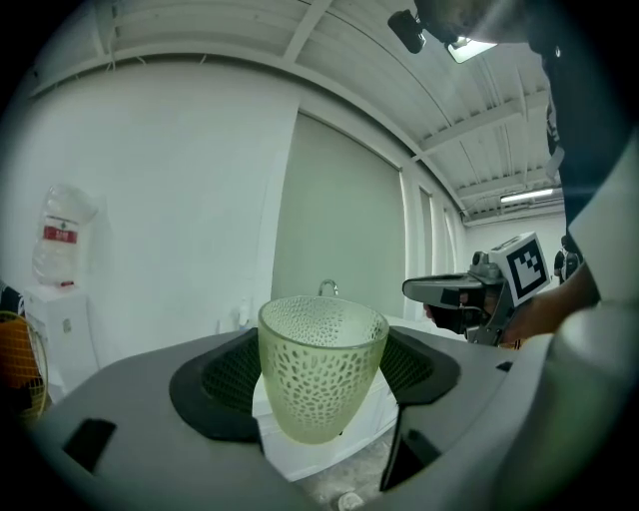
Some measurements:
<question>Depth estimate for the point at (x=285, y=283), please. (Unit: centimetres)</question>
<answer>96.3 cm.</answer>
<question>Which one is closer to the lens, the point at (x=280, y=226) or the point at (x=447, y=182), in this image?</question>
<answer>The point at (x=280, y=226).</answer>
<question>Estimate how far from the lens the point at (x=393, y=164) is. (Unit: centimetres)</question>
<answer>170.3 cm.</answer>
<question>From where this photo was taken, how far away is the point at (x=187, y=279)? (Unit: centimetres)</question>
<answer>57.0 cm.</answer>
